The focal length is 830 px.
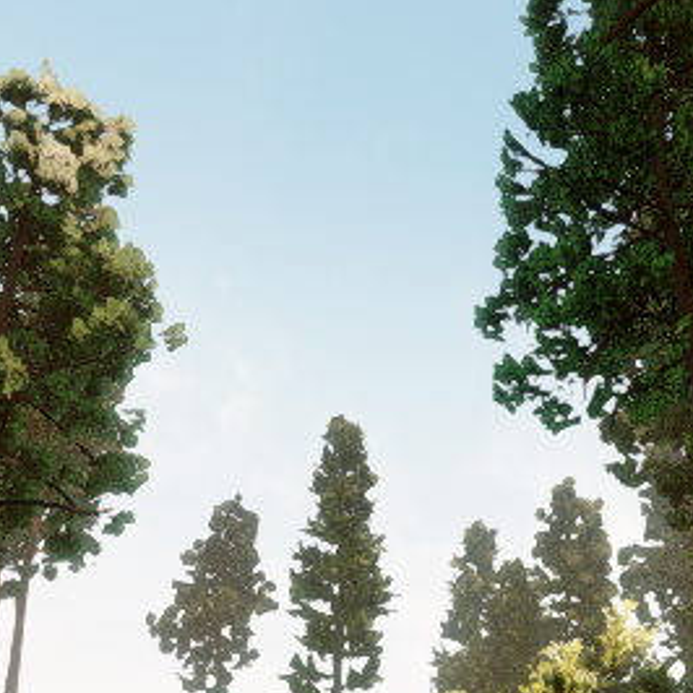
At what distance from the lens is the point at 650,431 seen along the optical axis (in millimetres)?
39385

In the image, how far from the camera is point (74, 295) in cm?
2340

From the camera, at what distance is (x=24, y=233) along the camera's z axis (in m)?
25.1

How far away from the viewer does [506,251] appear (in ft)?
67.5

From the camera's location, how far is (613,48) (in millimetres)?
16403

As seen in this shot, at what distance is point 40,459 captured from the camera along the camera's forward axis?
73.2 ft

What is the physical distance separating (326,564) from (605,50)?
41.7 metres

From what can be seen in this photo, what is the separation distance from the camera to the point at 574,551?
64.5 meters

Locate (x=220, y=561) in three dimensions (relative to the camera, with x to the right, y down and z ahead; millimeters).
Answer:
(-9334, 16802, 64344)

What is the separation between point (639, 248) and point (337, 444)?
43762mm

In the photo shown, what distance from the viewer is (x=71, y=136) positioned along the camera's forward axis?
26.9 meters

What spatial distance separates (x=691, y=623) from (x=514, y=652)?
14691mm

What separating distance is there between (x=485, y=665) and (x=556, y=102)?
189ft

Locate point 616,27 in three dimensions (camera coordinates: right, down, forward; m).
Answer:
(6.35, -7.11, 20.17)

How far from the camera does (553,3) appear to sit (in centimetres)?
2554

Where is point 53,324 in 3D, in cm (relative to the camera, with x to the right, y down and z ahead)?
(-773, -25, 2522)

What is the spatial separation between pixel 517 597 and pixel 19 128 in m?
54.4
